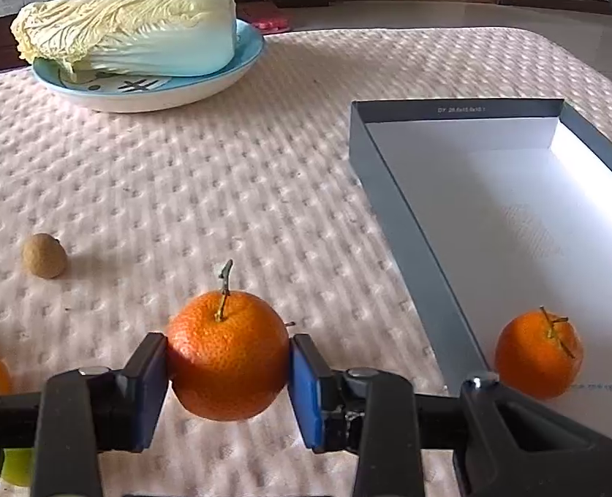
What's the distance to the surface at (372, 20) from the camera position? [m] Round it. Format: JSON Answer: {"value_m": 2.09}
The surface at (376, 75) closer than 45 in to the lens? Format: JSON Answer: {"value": true}
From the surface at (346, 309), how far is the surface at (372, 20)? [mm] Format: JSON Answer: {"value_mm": 2078}
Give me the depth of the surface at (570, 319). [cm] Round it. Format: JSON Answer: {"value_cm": 26}
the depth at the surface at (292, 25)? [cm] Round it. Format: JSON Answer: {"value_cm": 193}
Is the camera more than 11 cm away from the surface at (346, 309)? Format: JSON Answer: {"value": true}
